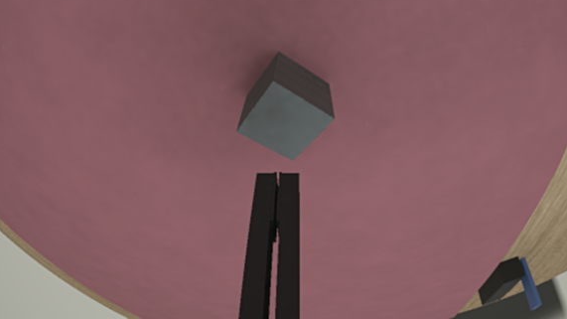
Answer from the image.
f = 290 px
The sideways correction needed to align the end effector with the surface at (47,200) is 38 cm left.
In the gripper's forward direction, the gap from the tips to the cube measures 5 cm.
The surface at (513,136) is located 24 cm from the end effector's fingertips.
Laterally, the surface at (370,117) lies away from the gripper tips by 7 cm right.
